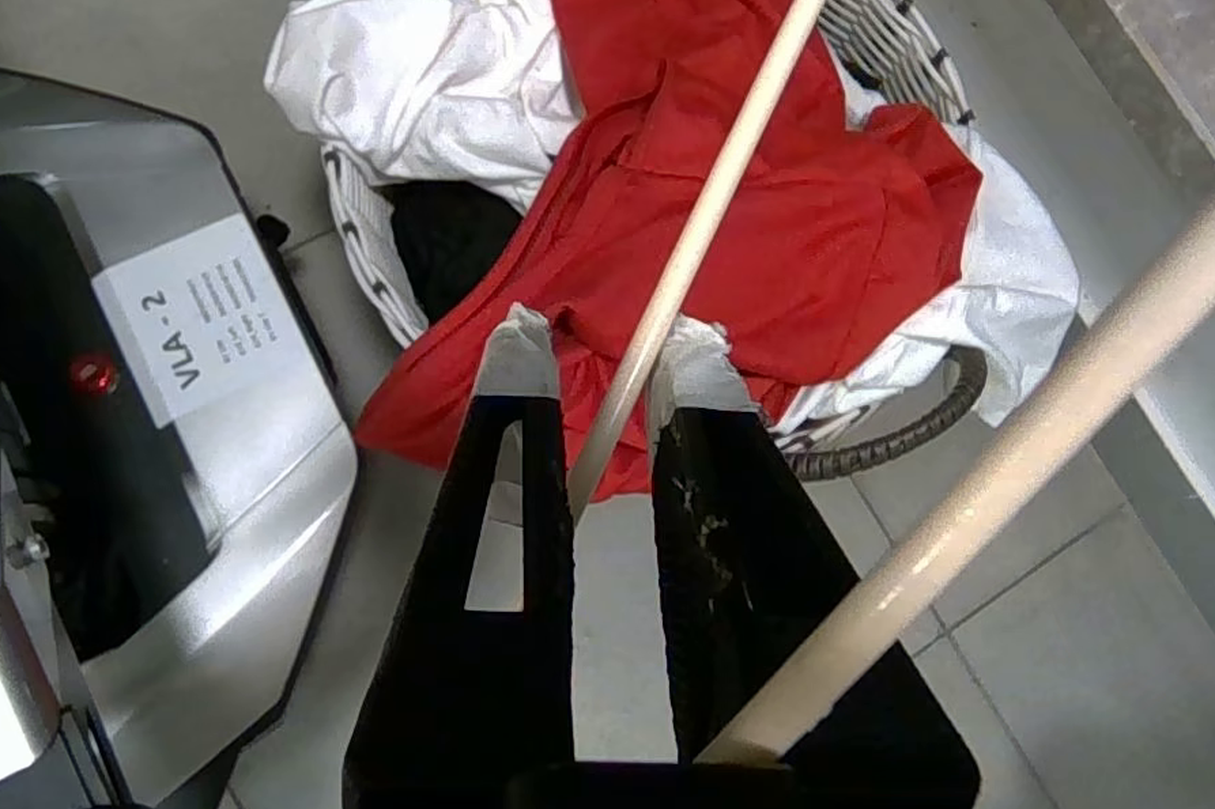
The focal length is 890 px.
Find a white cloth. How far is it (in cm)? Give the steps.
Position in the image: (411, 71)
Edge pixels: (267, 67), (559, 46)
Span in the image = √((559 - 267)² + (67 - 46)²) = 293 px
True span ≈ 15.7 cm
Depth = focal length · true span / span in the image = 890 · 15.7 / 293 = 47.7 cm
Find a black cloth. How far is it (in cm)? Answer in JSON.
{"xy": [453, 220], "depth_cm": 51.9}
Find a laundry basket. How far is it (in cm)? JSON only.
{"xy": [878, 34], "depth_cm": 53.8}
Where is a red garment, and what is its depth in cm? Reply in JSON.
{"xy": [841, 234], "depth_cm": 40.5}
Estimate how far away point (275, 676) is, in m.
0.508
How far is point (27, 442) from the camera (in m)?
0.518
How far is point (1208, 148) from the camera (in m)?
0.602
